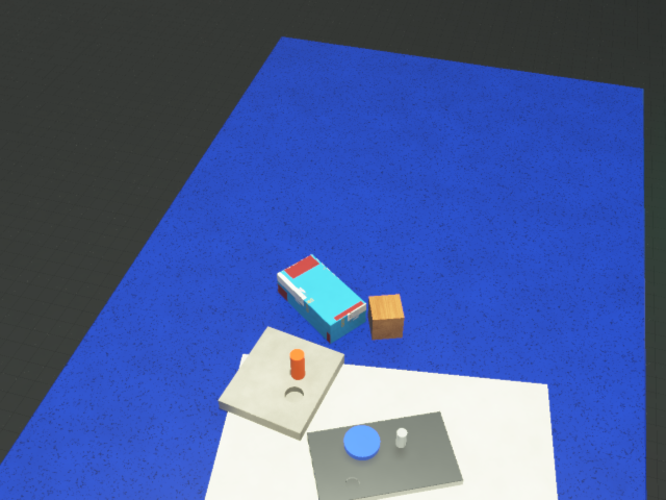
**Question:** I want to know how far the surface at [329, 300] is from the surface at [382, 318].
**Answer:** 77 mm

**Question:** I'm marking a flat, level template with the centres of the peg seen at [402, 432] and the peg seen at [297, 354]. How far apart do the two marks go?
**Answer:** 157 mm

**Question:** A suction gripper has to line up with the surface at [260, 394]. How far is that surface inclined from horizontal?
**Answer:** 0°

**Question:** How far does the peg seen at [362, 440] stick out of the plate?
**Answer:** 8 mm

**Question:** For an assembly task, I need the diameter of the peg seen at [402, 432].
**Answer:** 12 mm

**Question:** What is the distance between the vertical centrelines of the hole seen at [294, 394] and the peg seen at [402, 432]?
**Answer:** 144 mm

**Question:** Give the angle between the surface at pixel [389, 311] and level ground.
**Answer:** 0°

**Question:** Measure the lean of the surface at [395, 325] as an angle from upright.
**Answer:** 0°

